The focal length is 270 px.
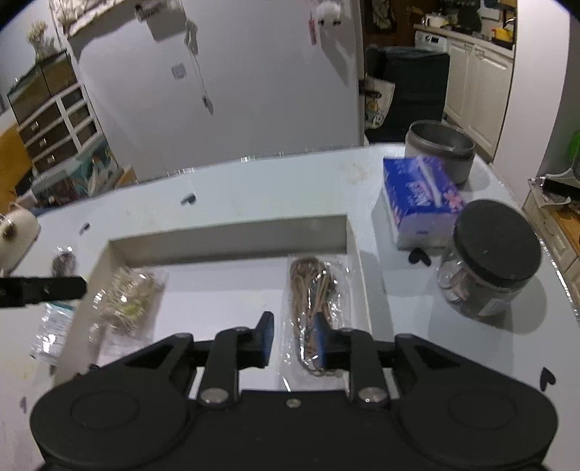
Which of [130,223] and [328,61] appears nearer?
[130,223]

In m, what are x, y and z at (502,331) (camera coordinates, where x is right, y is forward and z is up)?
(0.217, 0.211, -0.084)

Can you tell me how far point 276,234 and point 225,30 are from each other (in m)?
0.90

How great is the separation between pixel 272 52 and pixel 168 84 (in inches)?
17.17

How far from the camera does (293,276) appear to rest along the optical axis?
0.29 meters

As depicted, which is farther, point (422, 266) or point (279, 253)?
point (279, 253)

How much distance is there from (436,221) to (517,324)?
0.496 ft

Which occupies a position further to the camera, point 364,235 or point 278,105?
point 278,105

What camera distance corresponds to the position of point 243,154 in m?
1.12

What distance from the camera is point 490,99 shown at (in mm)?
1270

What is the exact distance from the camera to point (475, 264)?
0.624ft

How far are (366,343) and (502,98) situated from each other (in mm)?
1959

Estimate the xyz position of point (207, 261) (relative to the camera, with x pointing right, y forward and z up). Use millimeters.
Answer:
(-112, 329, -12)

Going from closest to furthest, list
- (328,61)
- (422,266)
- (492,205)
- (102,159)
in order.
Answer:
(492,205) → (422,266) → (328,61) → (102,159)

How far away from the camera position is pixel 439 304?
0.814 ft

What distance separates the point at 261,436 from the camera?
0.142ft

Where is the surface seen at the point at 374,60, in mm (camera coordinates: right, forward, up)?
(314, 842, 762)

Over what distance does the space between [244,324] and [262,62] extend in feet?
3.11

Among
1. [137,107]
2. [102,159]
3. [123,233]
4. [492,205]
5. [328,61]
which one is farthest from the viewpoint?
[102,159]

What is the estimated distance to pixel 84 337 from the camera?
242 mm

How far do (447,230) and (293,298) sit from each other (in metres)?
0.19

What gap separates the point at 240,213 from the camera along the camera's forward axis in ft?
1.25

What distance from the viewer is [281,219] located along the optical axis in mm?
287
